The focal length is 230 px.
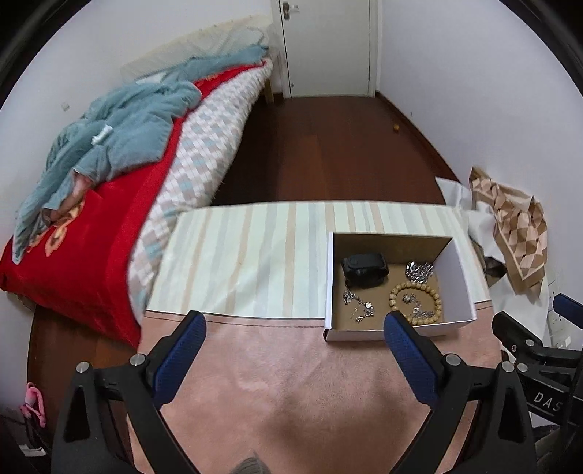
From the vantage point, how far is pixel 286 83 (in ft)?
6.048

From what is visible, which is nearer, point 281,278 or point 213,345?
point 213,345

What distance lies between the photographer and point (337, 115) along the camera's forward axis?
1617mm

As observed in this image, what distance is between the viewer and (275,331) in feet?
0.908

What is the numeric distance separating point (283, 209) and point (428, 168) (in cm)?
120.7

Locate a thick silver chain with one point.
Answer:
[419, 271]

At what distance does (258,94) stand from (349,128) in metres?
0.736

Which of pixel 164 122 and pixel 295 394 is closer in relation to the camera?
pixel 295 394

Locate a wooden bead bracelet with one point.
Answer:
(396,292)

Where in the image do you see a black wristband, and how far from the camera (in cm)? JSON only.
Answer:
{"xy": [363, 268], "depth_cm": 26.3}

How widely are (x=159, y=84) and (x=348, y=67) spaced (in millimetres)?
1777

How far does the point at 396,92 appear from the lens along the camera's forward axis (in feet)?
4.852

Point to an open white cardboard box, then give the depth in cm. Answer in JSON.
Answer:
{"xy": [458, 270], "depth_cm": 23.4}

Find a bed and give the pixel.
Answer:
(108, 153)

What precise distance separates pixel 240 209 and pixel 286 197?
67.6cm

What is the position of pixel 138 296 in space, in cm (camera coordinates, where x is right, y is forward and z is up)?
(-26.2, 31.0, -9.9)

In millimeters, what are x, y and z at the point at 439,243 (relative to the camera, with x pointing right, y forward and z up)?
(209, 268, -7)

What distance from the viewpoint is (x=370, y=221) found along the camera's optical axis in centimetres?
37.1

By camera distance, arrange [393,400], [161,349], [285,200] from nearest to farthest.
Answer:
[161,349] → [393,400] → [285,200]

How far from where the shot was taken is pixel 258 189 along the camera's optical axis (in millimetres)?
1129

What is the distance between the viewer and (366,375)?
229mm

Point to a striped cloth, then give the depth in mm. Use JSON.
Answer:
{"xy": [248, 251], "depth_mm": 355}

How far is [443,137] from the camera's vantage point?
1.031 m
